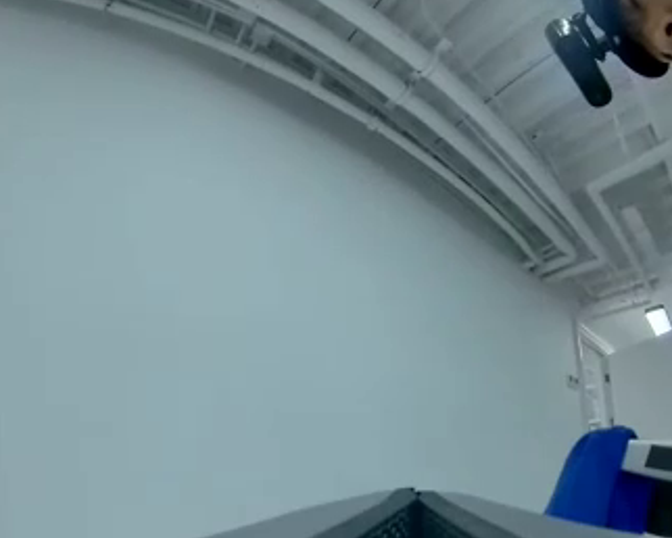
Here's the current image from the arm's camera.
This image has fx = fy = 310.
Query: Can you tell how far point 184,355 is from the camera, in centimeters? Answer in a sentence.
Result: Relative to the camera, point 184,355 sits at a depth of 79.0 cm.
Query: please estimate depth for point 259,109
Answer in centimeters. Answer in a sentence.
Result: From the viewpoint of this photo, point 259,109 is 126.2 cm away.
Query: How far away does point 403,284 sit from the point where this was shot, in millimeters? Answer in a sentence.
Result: From the lens, point 403,284 is about 1261 mm away.
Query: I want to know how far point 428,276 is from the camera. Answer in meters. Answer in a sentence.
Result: The depth of point 428,276 is 1.358 m.
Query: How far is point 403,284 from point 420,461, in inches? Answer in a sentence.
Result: The straight-line distance between point 403,284 and point 420,461 is 27.5 in.
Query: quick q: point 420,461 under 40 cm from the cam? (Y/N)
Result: N
